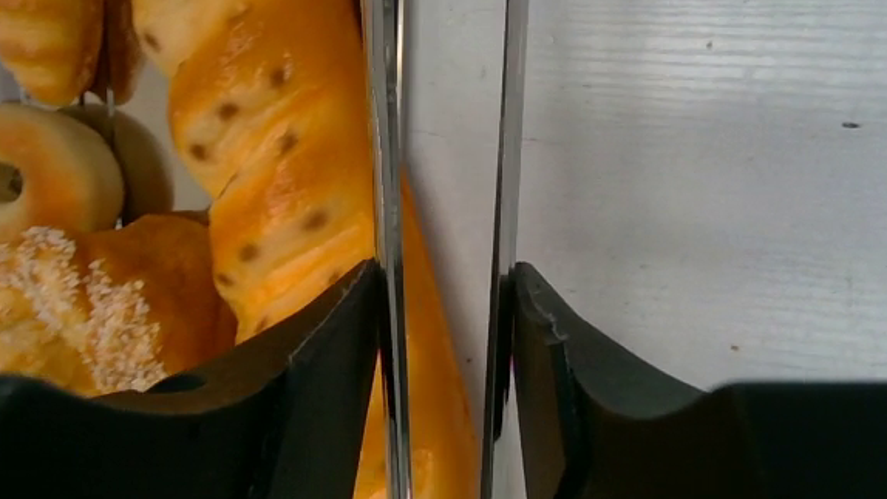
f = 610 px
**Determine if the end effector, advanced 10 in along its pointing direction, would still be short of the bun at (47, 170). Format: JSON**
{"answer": false}

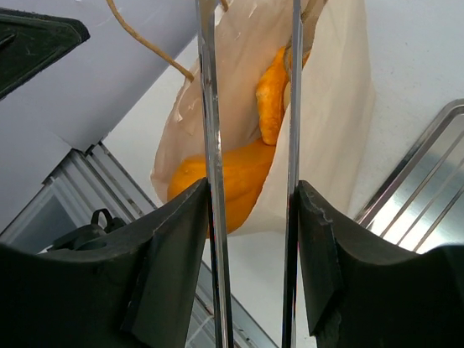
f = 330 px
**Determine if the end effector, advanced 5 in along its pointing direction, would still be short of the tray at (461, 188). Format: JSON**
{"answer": true}

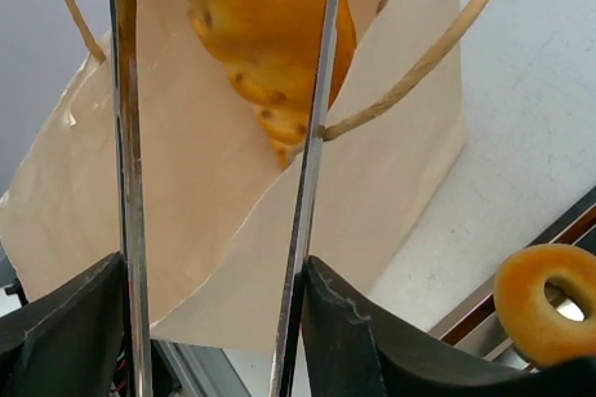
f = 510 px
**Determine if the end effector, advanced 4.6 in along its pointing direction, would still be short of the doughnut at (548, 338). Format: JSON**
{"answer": false}

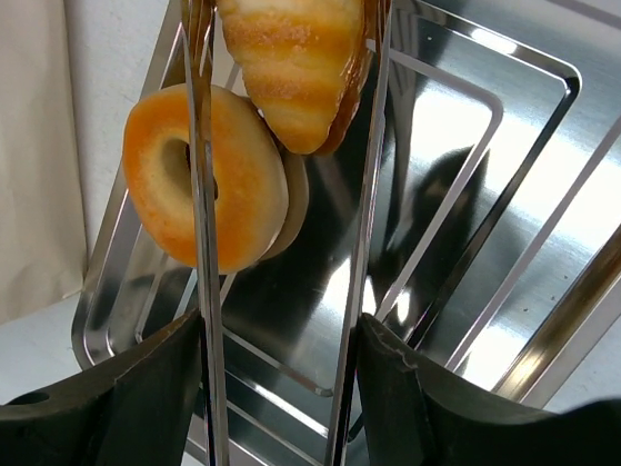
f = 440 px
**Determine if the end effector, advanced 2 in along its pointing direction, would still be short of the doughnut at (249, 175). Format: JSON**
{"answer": true}

